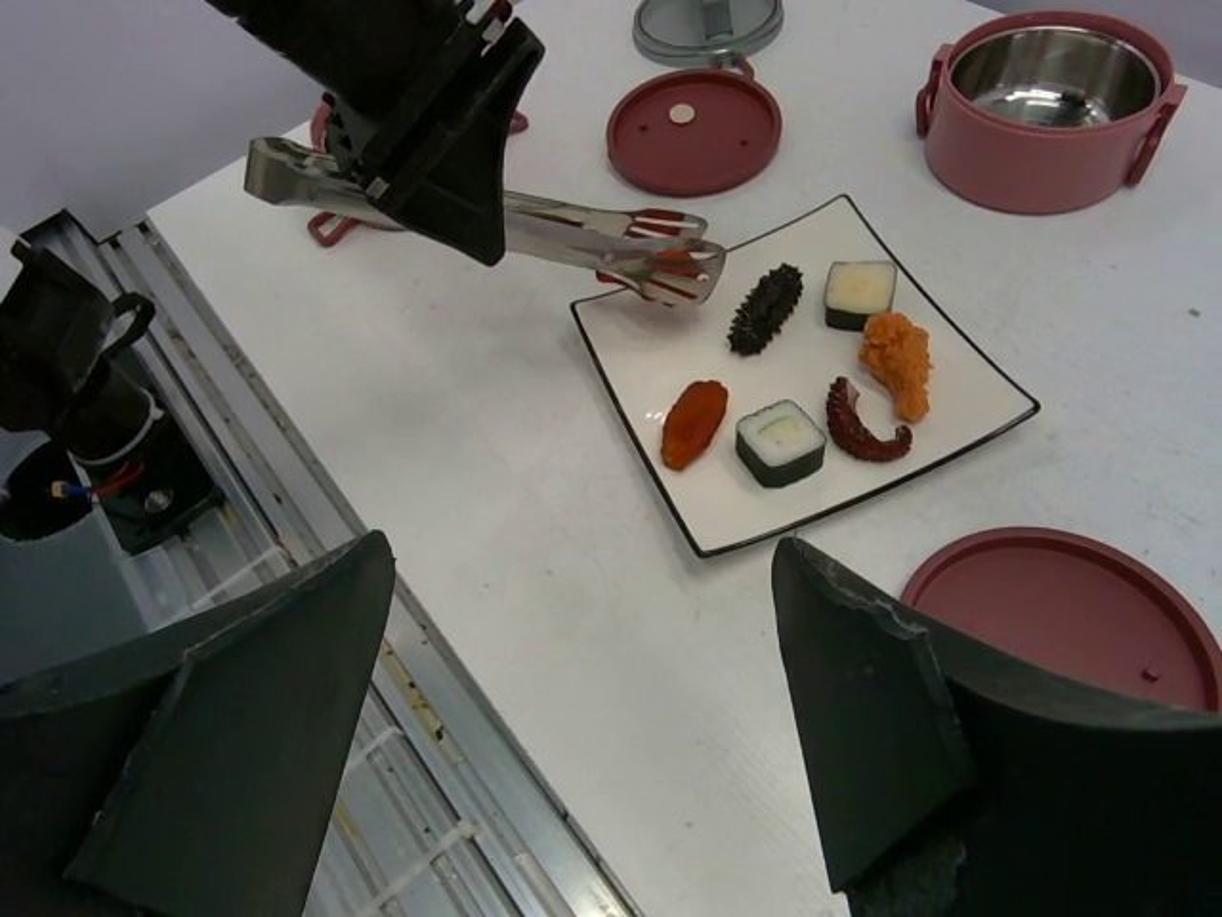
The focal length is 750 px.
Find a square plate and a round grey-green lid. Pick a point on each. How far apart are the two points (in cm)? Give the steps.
Square plate: pixel (652, 348), depth ~ 49.8 cm
Round grey-green lid: pixel (676, 33), depth ~ 69.9 cm
Difference in the image plane ~ 33.3 cm
Depth difference = 69.9 - 49.8 = 20.1 cm
Total distance = sqrt(difference in the image plane**2 + depth difference**2) = sqrt(33.3**2 + 20.1**2) = 38.9 cm
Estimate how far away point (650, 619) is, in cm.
41.3
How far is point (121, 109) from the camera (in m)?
0.69
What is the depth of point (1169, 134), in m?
0.55
